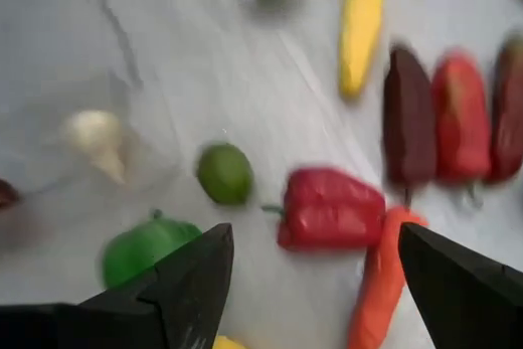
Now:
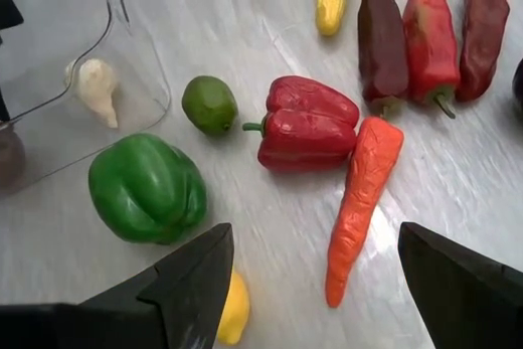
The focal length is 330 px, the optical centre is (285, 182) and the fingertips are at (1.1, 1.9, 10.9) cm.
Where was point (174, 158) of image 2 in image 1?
[182, 235]
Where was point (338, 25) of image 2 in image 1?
[362, 84]
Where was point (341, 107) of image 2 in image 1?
[366, 201]
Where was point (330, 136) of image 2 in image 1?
[353, 231]
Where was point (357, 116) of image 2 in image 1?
[382, 208]
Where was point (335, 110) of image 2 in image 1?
[359, 205]
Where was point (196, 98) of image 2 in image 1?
[212, 172]
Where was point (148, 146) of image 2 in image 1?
[160, 233]
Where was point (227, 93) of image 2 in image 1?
[245, 165]
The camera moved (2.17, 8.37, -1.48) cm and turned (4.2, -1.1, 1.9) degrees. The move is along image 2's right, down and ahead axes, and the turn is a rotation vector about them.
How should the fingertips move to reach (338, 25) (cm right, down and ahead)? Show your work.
In image 1: (362, 84)
Lens distortion: small
Corrected for the turn = (362, 84) rotated by (-4.2, 1.1, -1.9) degrees = (364, 107)
Parallax in y = 107 − 25 = 82 px
Pixels from centre = 107 − 182 = -75 px
Depth = (focal length × move down − pixels from centre × move ahead) ÷ parallax = (330 × 8.37 − (-75) × (-1.48)) ÷ 82 = (2762.1 − 111) ÷ 82 = 2651.1 ÷ 82 = 32.3 cm
Right of the camera ≈ 5.3 cm
Down from the camera ≈ -15.5 cm
Offset = (right, down, depth) − fingertips = (5.3, -15.5, 32.3) − (1.1, 1.9, 10.9) = (4.2, -17.4, 21.4) cm
If I closed now, would that point be between the fingertips? no
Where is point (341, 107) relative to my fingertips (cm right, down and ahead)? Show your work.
In image 1: (366, 201)
Lens distortion: small
Corrected for the turn = (366, 201) rotated by (-4.2, 1.1, -1.9) degrees = (374, 223)
Parallax in y = 223 − 107 = 116 px
Pixels from centre = 223 − 182 = 41 px
Depth = (focal length × move down − pixels from centre × move ahead) ÷ parallax = (330 × 8.37 − 41 × (-1.48)) ÷ 116 = (2762.1 − (-60.68)) ÷ 116 = 2822.78 ÷ 116 = 24.3 cm
Right of the camera = (x − centre x) × depth ÷ focal length = (341 − 285) × 24.3 ÷ 330 = 4.1 cm
Down from the camera = (y − centre y) × depth ÷ focal length = (107 − 182) × 24.3 ÷ 330 = -5.5 cm
Offset = (right, down, depth) − fingertips = (4.1, -5.5, 24.3) − (1.1, 1.9, 10.9) = (3.0, -7.4, 13.4) cm
If I closed now, would that point be between the fingertips? no
